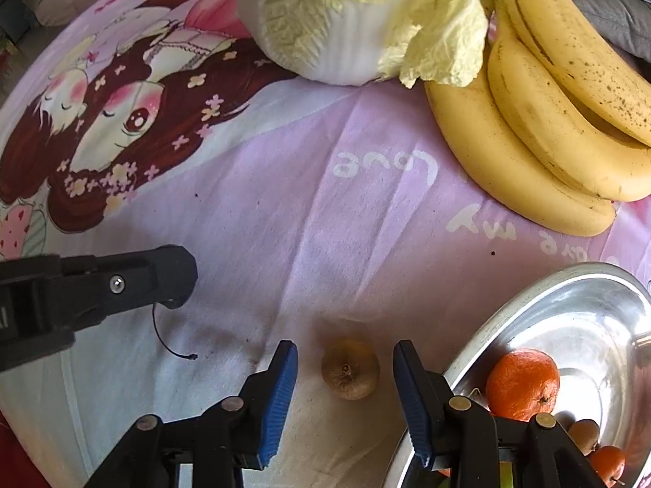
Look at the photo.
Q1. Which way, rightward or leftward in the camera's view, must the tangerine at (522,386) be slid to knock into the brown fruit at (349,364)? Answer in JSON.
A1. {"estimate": "leftward"}

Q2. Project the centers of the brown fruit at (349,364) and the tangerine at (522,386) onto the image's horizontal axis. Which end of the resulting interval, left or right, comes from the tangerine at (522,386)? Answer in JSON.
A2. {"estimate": "right"}

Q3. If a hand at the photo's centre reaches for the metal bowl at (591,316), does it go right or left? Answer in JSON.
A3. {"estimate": "right"}

